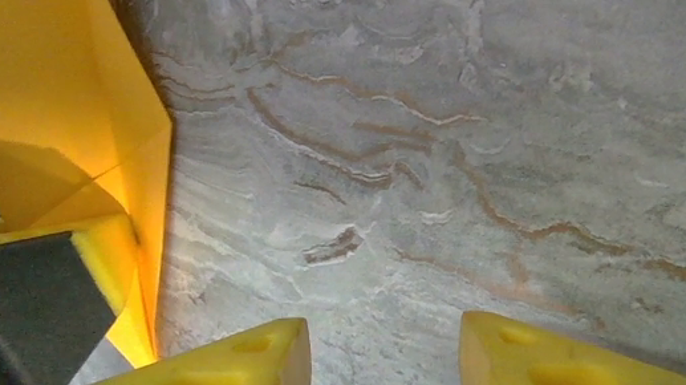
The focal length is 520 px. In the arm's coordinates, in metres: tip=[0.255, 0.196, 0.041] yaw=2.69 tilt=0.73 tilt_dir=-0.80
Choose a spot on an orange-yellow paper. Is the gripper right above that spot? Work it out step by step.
Orange-yellow paper: pixel (64, 126)
Spot straight below the gripper: (465, 283)
Gap right in the picture: about -0.155 m
Gap up in the picture: about 0.024 m
Picture right, in the arm's axes = (cos(yaw), sin(yaw)) = (cos(2.69), sin(2.69)) = (-0.900, 0.436)
Picture up, in the arm's axes = (-sin(yaw), cos(yaw)) = (-0.436, -0.900)
Move = gap right * picture right + gap up * picture up = -0.155 * (-0.900, 0.436) + 0.024 * (-0.436, -0.900) = (0.129, -0.089) m
Goal = tip + move = (0.255, 0.196) + (0.129, -0.089) = (0.384, 0.107) m
Distance to move = sqrt(0.129^2 + (-0.089)^2) = 0.157 m
Lined up (within 0.02 m)? 0.157 >= 0.02, so no
